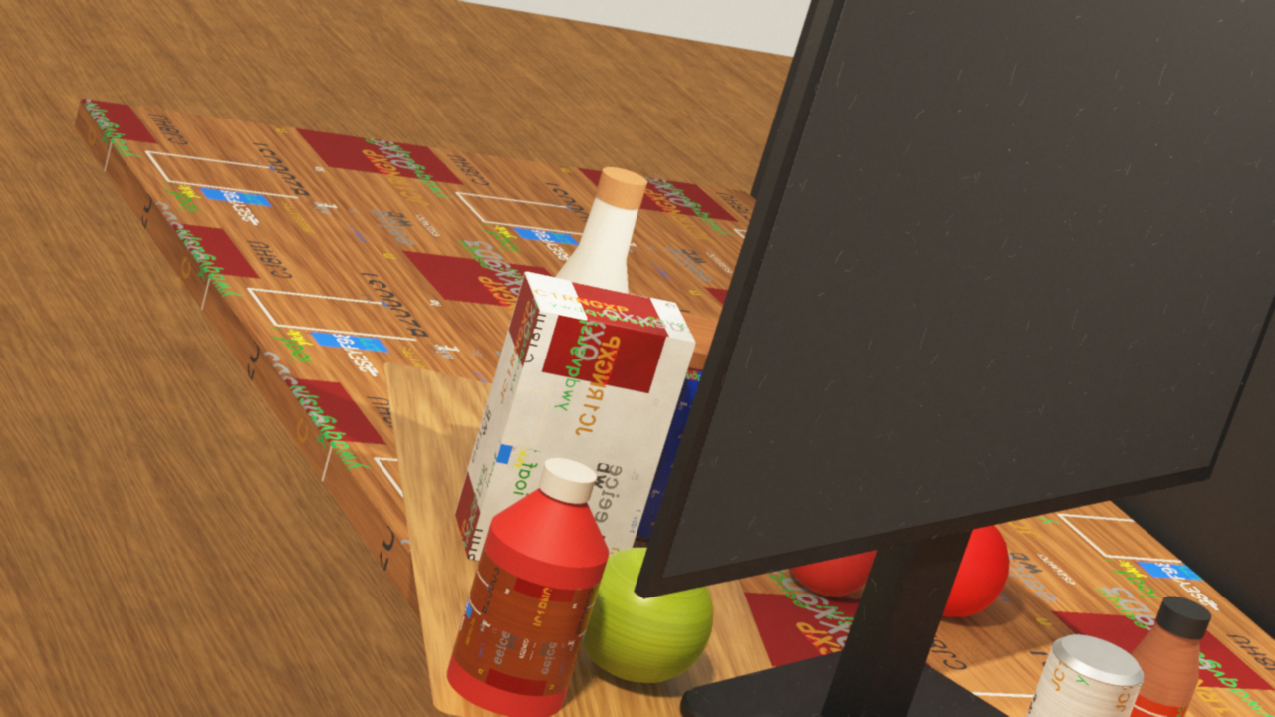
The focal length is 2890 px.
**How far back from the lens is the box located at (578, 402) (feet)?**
~5.8 feet

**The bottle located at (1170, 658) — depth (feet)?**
~5.6 feet

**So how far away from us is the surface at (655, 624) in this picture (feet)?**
~5.5 feet

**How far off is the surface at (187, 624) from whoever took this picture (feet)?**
~11.1 feet

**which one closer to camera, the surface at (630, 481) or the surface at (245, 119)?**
the surface at (630, 481)

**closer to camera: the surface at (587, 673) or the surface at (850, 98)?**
the surface at (850, 98)

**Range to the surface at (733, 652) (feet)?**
~5.9 feet

